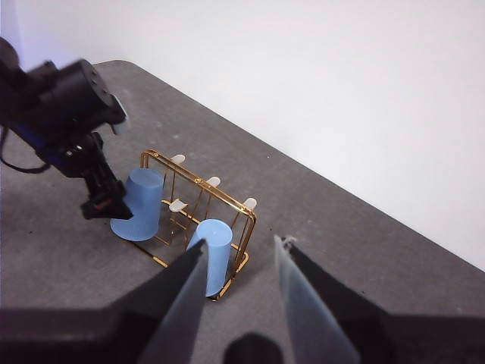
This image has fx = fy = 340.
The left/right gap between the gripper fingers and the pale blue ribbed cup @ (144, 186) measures 0.16 m to the left.
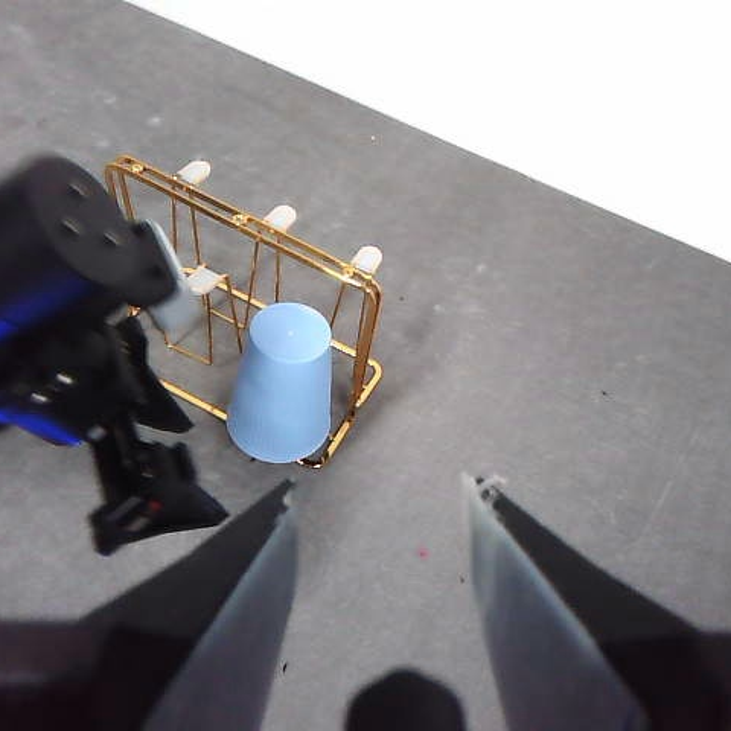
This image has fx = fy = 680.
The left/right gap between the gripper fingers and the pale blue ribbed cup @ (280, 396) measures 0.08 m to the left.
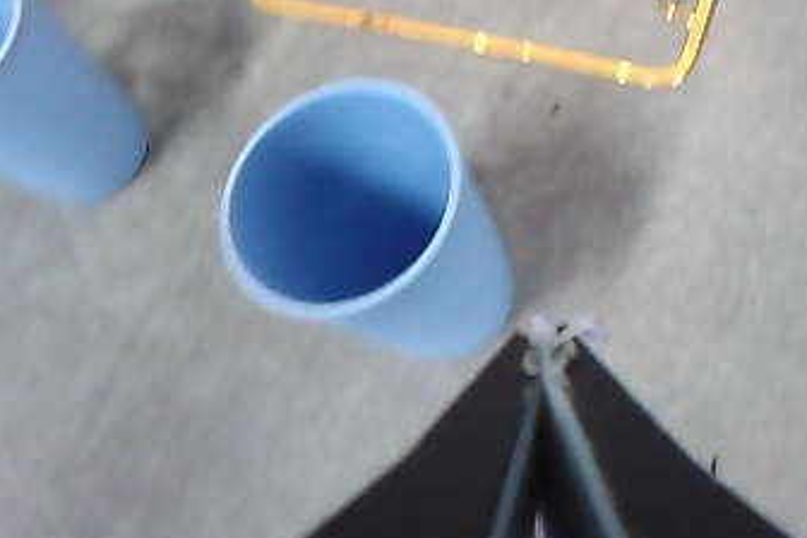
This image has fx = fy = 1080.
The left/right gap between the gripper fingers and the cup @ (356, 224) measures 0.08 m to the left.
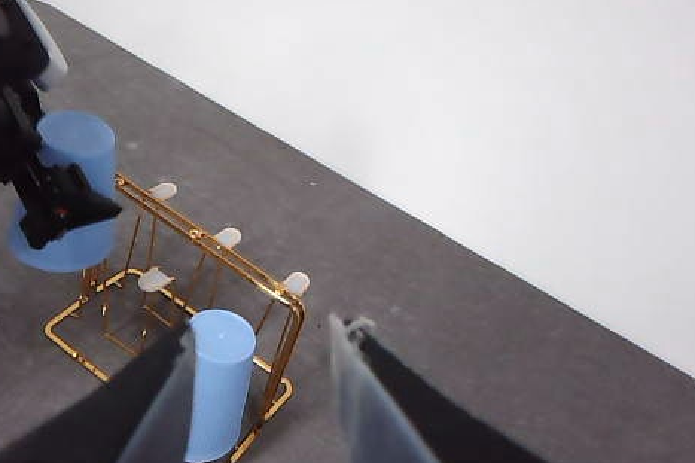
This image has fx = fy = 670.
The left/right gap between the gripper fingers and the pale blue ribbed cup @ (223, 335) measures 0.04 m to the left.
